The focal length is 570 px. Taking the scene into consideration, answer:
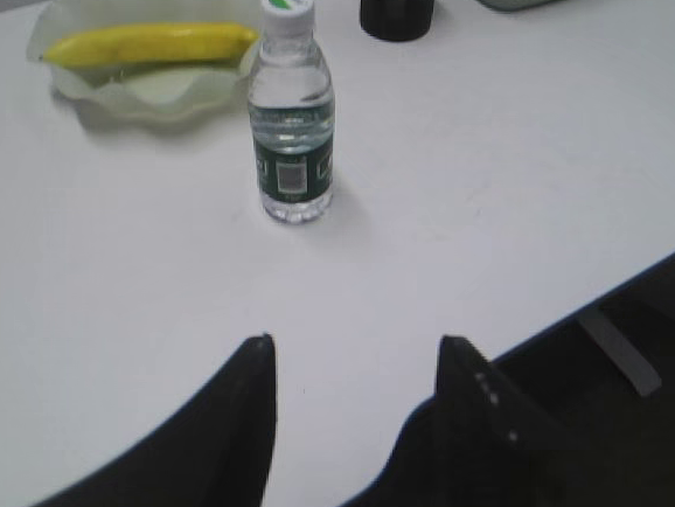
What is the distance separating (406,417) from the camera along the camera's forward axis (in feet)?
1.188

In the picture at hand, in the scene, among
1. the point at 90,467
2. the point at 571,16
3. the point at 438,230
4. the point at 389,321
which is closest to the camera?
the point at 90,467

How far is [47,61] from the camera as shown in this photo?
0.490 metres

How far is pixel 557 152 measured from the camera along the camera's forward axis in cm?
50.0

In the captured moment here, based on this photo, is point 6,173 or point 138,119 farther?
point 138,119

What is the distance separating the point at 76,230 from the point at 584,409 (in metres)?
1.017

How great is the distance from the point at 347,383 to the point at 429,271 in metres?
0.106

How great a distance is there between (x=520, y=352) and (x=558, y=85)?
0.966ft

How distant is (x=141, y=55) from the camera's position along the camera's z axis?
20.89 inches

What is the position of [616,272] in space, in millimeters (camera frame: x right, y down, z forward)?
(206, 14, 427)

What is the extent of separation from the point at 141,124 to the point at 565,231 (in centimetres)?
37.1

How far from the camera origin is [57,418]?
358 mm

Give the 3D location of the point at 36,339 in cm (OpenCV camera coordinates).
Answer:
(-19.8, 5.6, 38.8)

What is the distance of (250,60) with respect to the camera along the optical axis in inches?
20.53

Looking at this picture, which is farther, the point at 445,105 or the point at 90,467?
the point at 445,105

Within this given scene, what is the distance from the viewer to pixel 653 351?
3.945ft

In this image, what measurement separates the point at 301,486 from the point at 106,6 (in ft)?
1.530

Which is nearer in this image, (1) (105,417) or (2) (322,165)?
(1) (105,417)

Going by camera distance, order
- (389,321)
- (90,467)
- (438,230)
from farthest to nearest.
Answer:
(438,230)
(389,321)
(90,467)

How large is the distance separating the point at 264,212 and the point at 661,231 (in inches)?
12.26

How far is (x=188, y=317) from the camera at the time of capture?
0.399m

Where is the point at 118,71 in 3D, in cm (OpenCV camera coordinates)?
(-20.9, -17.4, 54.5)

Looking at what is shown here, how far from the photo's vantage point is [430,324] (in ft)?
1.312
